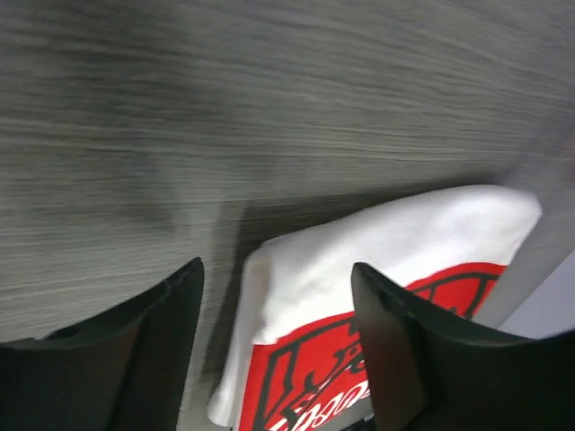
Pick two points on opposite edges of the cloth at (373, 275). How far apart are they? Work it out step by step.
True size ≈ 25.4 cm
Edges: (210, 400), (490, 186)
Apparent size = sqrt((490 - 210)^2 + (400 - 186)^2) = 352 px
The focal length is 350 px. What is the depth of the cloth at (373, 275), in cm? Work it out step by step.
Distance from the camera = focal length * true size / apparent size = 350 * 25.4 / 352 = 25.3 cm
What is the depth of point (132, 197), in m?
0.139
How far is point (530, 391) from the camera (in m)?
0.046
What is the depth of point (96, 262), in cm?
14.9
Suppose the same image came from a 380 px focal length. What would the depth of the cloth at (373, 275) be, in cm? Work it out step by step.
Distance from the camera = focal length * true size / apparent size = 380 * 25.4 / 352 = 27.4 cm
